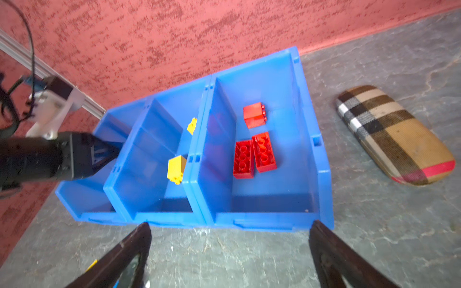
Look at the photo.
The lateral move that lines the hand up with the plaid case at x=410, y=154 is twenty-two centimetres right.
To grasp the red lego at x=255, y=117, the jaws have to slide right.
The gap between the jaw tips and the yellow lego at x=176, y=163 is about twenty-six centimetres.
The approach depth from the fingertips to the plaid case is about ten centimetres.
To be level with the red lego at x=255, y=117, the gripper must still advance twenty-four centimetres.
